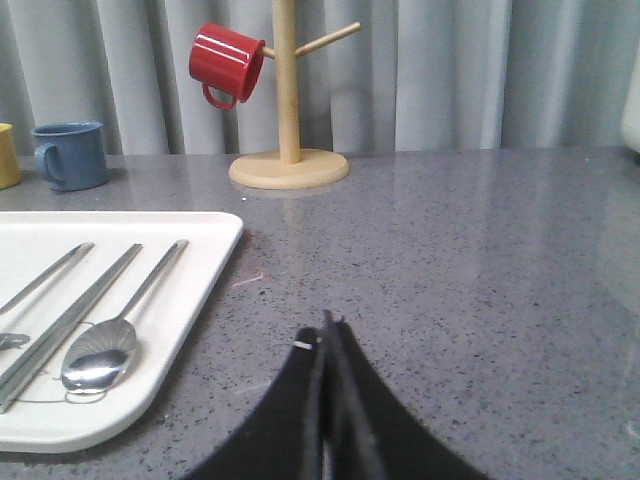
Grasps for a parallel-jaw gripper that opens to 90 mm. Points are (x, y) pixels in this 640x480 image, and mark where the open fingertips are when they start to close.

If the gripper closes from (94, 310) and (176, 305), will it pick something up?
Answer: Yes

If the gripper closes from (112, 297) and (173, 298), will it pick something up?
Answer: Yes

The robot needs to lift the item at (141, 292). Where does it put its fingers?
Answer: [[122, 298], [163, 296]]

